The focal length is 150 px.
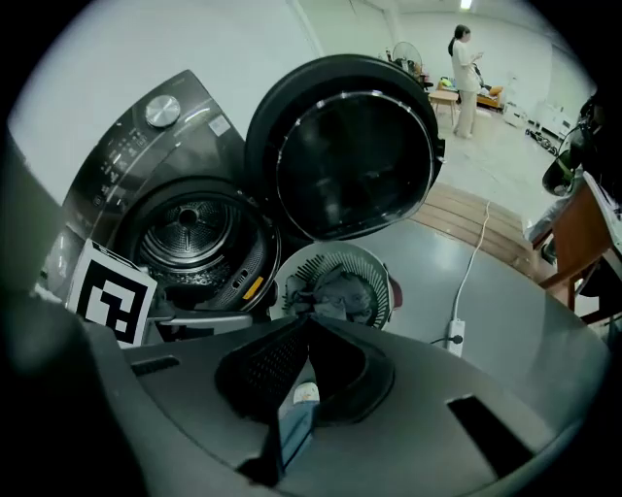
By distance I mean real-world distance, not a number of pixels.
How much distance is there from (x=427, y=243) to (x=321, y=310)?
58.3cm

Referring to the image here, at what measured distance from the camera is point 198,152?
22.3 cm

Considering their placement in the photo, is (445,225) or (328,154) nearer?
(328,154)

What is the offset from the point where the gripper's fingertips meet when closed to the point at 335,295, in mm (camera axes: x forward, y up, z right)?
(354, -108, 86)

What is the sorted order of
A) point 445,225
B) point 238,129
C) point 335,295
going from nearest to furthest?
point 238,129 < point 335,295 < point 445,225

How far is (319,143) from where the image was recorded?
0.728 ft

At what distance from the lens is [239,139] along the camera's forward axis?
0.896 ft

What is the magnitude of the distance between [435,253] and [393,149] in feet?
1.838

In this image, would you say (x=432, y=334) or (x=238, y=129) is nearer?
(x=238, y=129)

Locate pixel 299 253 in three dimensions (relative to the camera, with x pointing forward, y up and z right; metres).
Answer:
(0.485, -0.026, -0.038)

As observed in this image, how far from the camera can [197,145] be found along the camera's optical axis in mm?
214

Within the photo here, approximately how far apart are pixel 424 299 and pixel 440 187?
3.026ft

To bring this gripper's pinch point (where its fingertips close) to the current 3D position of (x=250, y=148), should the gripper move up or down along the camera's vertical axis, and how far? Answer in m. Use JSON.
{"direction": "up", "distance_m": 0.232}

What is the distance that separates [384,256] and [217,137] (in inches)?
28.91

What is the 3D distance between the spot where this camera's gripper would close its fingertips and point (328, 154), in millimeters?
261

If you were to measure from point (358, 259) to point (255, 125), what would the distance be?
445mm

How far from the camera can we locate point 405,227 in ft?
2.221

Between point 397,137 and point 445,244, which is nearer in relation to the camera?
point 397,137

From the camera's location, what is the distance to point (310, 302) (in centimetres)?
49.9

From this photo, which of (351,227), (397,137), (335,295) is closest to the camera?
(397,137)

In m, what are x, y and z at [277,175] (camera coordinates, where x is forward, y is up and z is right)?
(0.257, 0.134, -0.064)

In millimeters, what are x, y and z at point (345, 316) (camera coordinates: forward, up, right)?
(424, -220, 106)

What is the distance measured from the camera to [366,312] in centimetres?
48.7

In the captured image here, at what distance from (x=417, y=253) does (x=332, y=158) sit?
0.595 metres

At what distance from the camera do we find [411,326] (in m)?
0.457

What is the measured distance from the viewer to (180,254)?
0.634 m

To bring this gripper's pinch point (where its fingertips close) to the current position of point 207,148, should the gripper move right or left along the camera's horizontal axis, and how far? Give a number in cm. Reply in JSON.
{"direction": "left", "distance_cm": 20.7}
